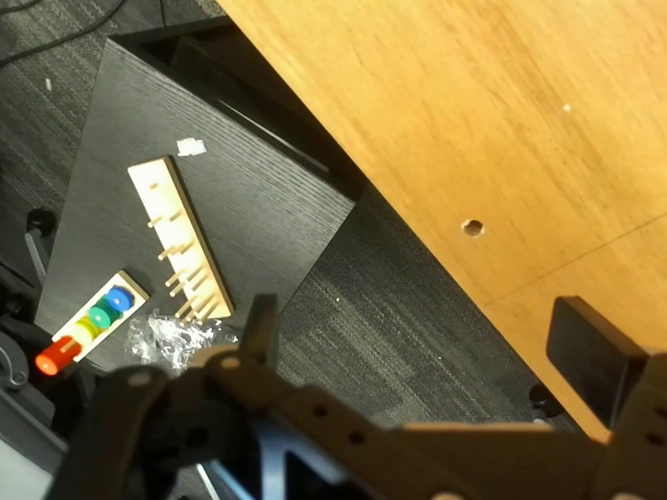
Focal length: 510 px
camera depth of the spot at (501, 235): 25.0 cm
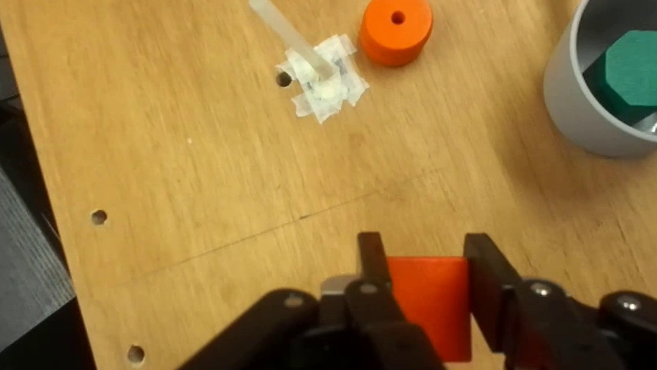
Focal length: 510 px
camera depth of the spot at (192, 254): 28.3 cm
